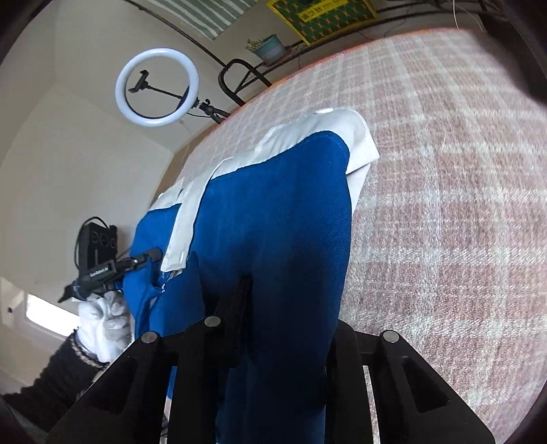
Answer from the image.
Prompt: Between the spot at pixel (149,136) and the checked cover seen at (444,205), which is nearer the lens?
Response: The checked cover seen at (444,205) is the nearer one.

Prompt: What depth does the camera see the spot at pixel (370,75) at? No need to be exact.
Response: The depth is 18 centimeters.

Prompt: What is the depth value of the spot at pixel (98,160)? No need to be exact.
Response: Roughly 181 centimeters.

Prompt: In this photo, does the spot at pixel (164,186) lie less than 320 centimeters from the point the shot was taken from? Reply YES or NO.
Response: YES

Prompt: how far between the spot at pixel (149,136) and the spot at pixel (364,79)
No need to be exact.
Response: Just about 282 centimeters.

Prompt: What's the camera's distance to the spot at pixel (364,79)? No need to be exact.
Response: The spot at pixel (364,79) sits about 19 centimeters away.

